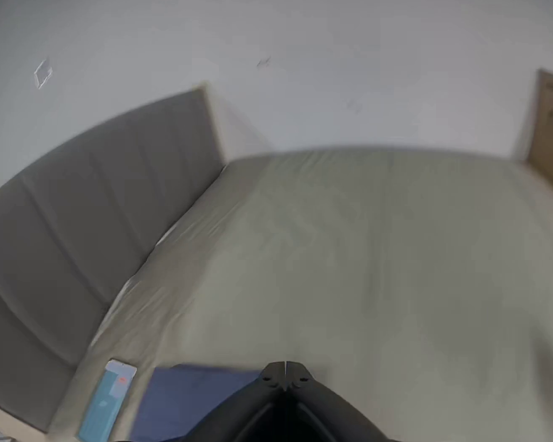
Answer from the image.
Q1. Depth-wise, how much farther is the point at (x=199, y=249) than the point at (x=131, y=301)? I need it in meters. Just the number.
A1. 0.110

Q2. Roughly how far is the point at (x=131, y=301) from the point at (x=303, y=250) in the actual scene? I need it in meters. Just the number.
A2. 0.399

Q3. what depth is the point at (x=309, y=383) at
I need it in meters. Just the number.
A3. 0.073

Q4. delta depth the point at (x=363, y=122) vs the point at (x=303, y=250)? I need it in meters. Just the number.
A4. 0.413

